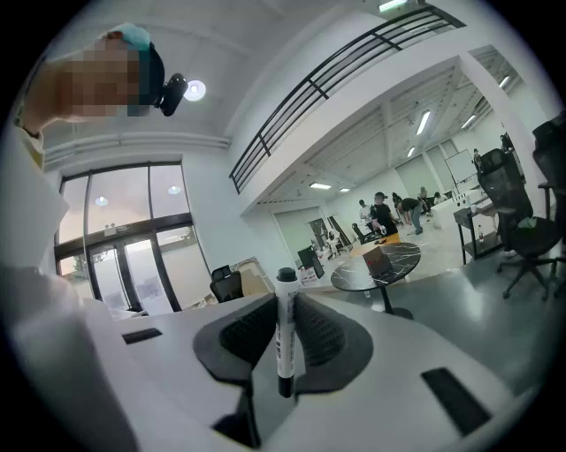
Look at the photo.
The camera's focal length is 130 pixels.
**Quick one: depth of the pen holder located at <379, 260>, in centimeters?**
87

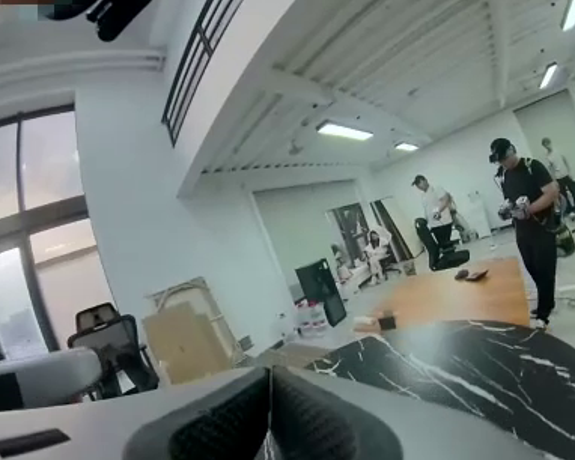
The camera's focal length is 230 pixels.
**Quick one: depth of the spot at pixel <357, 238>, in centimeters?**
562

